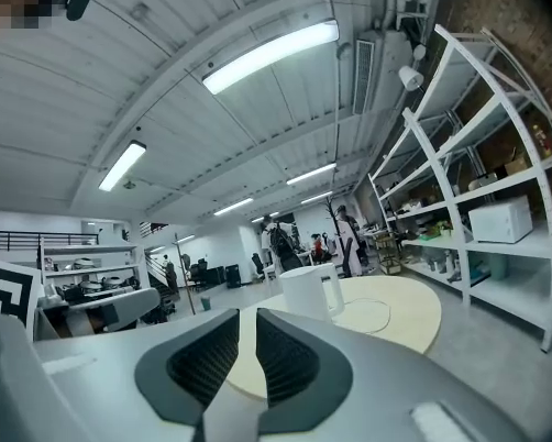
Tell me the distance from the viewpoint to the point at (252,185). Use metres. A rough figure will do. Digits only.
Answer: 4.48
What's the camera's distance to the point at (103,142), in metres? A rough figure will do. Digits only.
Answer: 1.26
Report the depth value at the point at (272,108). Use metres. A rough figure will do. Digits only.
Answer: 2.17
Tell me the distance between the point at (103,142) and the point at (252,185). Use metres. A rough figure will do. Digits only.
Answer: 3.50
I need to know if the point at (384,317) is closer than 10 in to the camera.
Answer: no
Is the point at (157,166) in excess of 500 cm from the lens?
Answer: no
